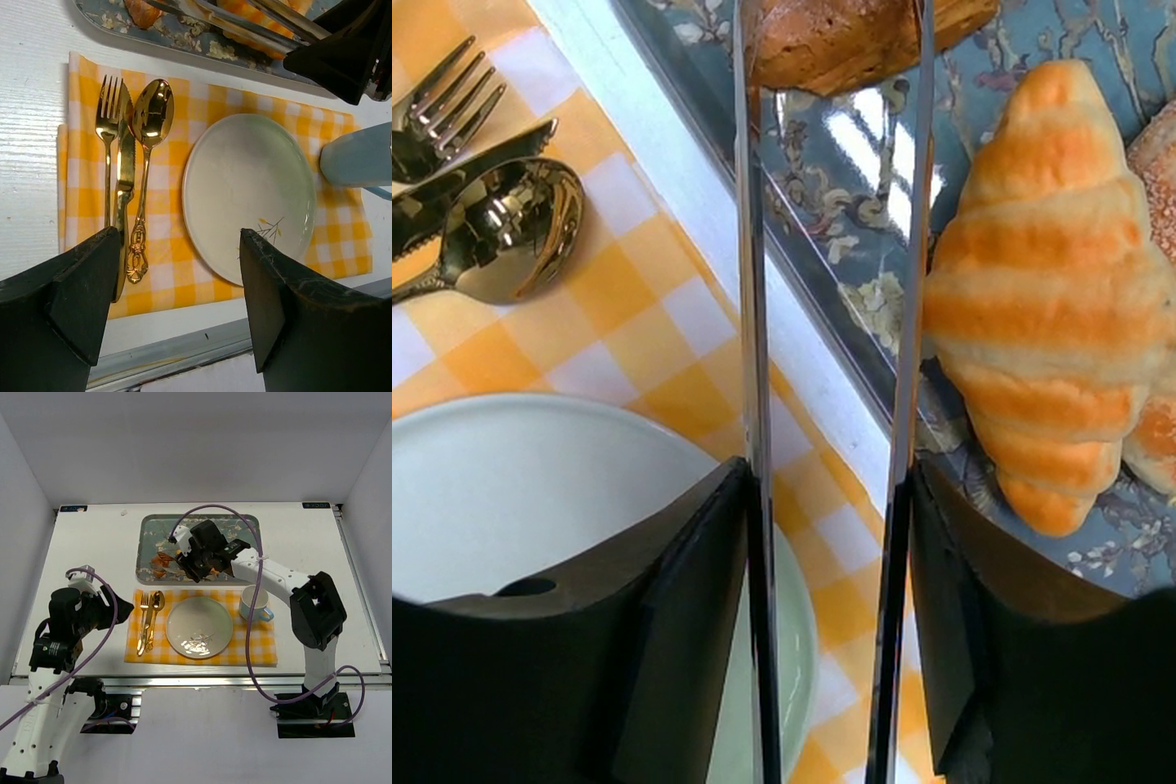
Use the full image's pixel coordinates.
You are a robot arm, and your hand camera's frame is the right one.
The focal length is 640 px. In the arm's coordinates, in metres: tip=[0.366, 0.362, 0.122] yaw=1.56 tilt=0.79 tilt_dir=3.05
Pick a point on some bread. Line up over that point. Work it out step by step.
Bread: at (832, 41)
Going straight down, the gripper lands at: (819, 419)
Offset right in the picture ≈ 0.004 m
Offset up in the picture ≈ 0.129 m
Picture right, in the arm's axes = (cos(yaw), sin(yaw)) = (cos(1.56), sin(1.56)) = (0.011, 1.000)
Picture up, in the arm's axes = (-sin(yaw), cos(yaw)) = (-1.000, 0.011)
Move = offset right × picture right + offset up × picture up = 0.004 × (0.011, 1.000) + 0.129 × (-1.000, 0.011) = (-0.129, 0.005) m
New position = tip + move = (0.366, 0.362) + (-0.129, 0.005) = (0.237, 0.367) m
Length of the move = √((-0.129)² + 0.005²) = 0.129 m
Lined up to begin with (within 0.02 m)? 0.129 ≥ 0.02, so no
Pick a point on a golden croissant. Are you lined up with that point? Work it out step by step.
Golden croissant: at (1052, 292)
Going straight down, the gripper lands at: (819, 419)
Offset right in the picture ≈ 0.063 m
Offset up in the picture ≈ 0.044 m
Picture right, in the arm's axes = (cos(yaw), sin(yaw)) = (cos(1.56), sin(1.56)) = (0.011, 1.000)
Picture up, in the arm's axes = (-sin(yaw), cos(yaw)) = (-1.000, 0.011)
Move = offset right × picture right + offset up × picture up = 0.063 × (0.011, 1.000) + 0.044 × (-1.000, 0.011) = (-0.043, 0.063) m
New position = tip + move = (0.366, 0.362) + (-0.043, 0.063) = (0.323, 0.425) m
Length of the move = √((-0.043)² + 0.063²) = 0.076 m
Lined up (within 0.02 m)? 0.076 ≥ 0.02, so no
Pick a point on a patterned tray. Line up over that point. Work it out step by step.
Patterned tray: at (873, 149)
Going straight down, the gripper lands at: (819, 419)
Offset right in the picture ≈ 0.019 m
Offset up in the picture ≈ 0.100 m
Picture right, in the arm's axes = (cos(yaw), sin(yaw)) = (cos(1.56), sin(1.56)) = (0.011, 1.000)
Picture up, in the arm's axes = (-sin(yaw), cos(yaw)) = (-1.000, 0.011)
Move = offset right × picture right + offset up × picture up = 0.019 × (0.011, 1.000) + 0.100 × (-1.000, 0.011) = (-0.100, 0.020) m
New position = tip + move = (0.366, 0.362) + (-0.100, 0.020) = (0.266, 0.382) m
Length of the move = √((-0.100)² + 0.020²) = 0.102 m
Lined up to begin with (within 0.02 m)? 0.102 ≥ 0.02, so no
